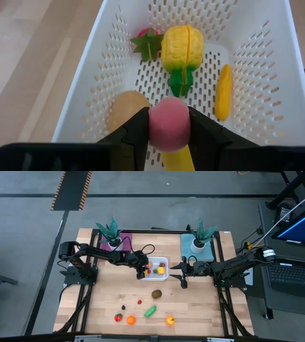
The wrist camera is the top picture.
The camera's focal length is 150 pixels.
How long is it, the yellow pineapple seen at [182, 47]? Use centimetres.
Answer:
Around 8 cm
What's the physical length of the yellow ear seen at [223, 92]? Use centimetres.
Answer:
Around 7 cm
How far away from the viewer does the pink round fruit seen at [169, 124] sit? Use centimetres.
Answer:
Around 9 cm
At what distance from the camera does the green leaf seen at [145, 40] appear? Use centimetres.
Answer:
Around 18 cm
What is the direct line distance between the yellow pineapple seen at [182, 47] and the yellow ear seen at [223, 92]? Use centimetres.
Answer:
Around 7 cm
